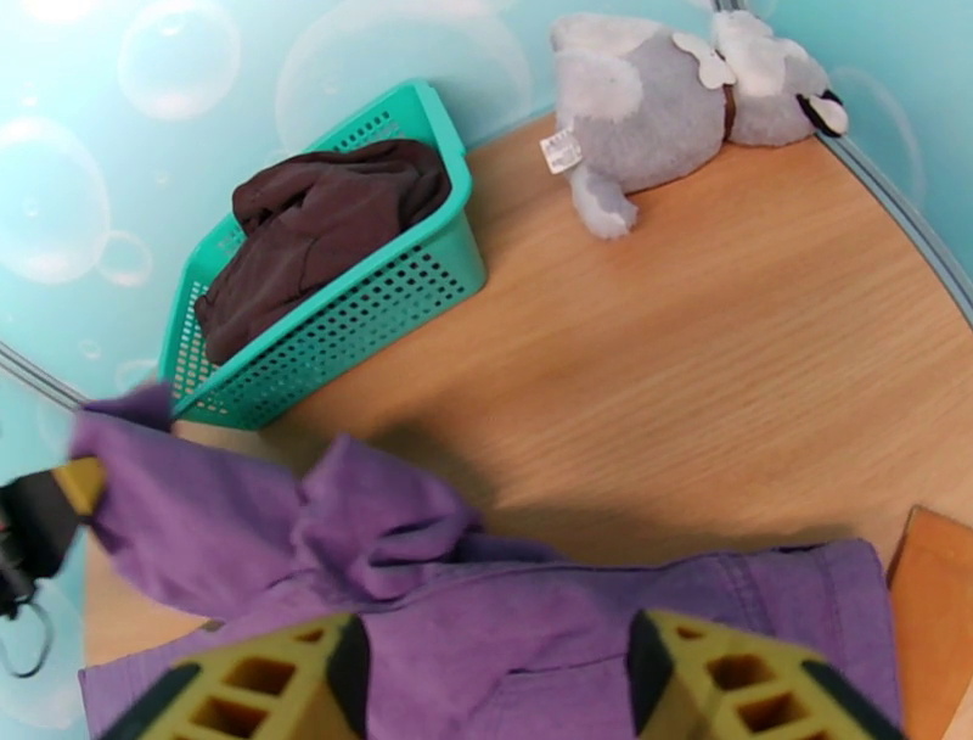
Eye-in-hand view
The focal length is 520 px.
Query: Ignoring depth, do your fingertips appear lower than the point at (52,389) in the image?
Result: yes
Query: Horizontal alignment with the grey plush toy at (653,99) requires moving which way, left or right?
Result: right
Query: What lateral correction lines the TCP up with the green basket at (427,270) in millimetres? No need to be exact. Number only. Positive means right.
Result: -52
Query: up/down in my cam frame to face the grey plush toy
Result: up
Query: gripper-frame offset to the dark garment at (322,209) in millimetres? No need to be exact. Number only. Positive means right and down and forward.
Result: -134, -39, +315
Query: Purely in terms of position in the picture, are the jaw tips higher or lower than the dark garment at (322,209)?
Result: lower
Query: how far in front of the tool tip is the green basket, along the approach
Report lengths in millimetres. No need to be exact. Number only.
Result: 288
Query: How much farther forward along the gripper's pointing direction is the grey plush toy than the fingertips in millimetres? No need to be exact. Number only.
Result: 287
